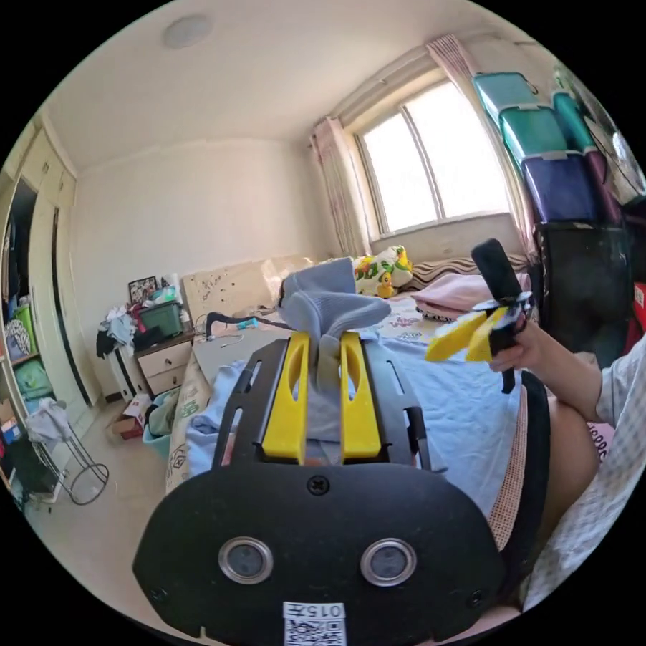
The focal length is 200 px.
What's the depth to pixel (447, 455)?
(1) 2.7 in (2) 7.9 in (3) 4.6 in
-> 2
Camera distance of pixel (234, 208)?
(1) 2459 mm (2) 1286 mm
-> 1
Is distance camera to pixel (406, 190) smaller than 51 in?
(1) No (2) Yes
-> 1
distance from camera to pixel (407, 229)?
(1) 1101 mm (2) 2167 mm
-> 2
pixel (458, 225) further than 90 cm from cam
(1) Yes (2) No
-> 1
